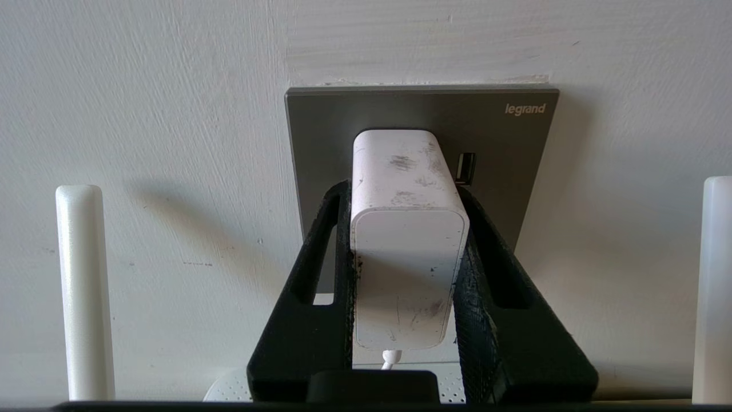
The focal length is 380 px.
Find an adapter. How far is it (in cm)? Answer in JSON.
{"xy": [406, 229], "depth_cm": 9.4}
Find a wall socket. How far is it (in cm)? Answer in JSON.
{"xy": [504, 154], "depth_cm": 12.8}
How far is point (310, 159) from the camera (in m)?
0.128
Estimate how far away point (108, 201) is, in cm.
14.5
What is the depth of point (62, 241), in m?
0.129
